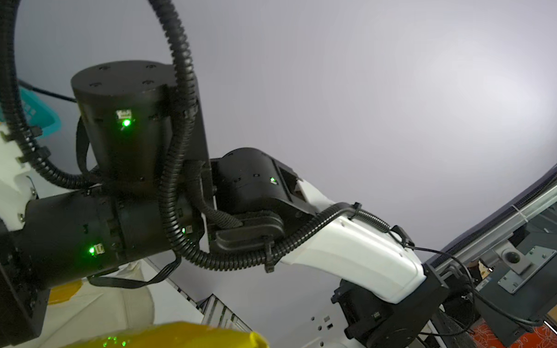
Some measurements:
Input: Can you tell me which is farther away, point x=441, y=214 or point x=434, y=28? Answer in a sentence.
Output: The farther one is point x=441, y=214.
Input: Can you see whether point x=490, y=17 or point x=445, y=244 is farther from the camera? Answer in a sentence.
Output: Point x=445, y=244 lies farther out.
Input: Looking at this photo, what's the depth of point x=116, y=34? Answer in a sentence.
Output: Its depth is about 63.2 cm.
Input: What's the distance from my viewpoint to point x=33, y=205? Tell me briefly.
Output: Looks like 19.5 cm.
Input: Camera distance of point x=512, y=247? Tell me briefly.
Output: 67.1 cm from the camera.
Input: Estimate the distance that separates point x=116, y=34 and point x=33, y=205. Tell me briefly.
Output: Estimated: 54.2 cm.
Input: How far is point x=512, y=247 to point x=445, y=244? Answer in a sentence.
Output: They're about 12.8 cm apart.
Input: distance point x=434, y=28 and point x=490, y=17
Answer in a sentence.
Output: I get 9.5 cm.
